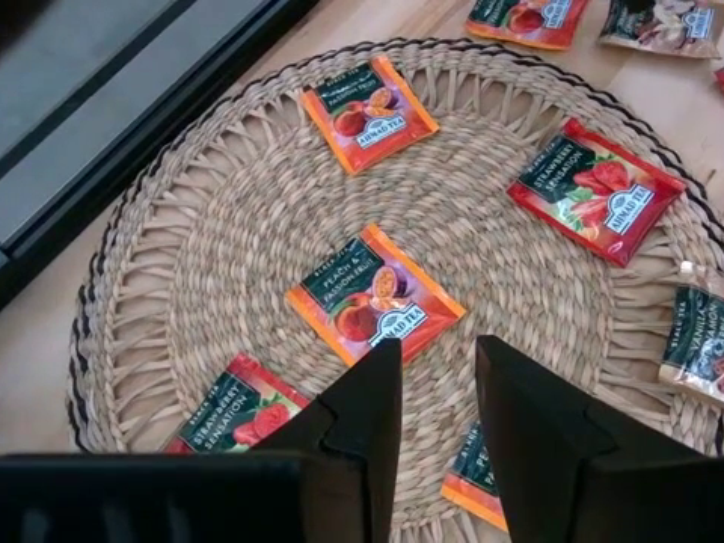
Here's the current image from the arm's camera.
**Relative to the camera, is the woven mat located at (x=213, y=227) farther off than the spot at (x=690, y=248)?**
yes

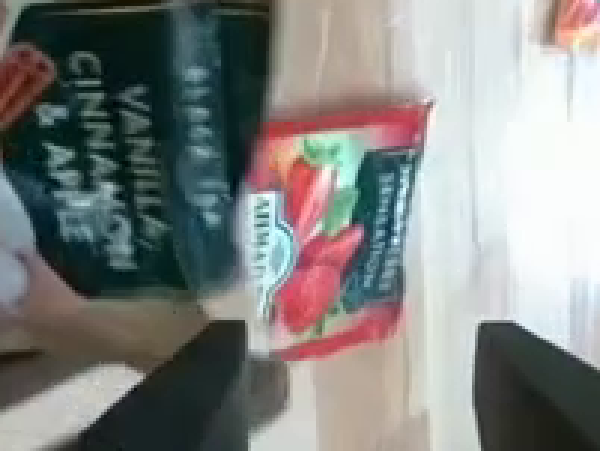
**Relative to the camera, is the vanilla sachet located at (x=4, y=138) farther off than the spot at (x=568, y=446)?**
yes

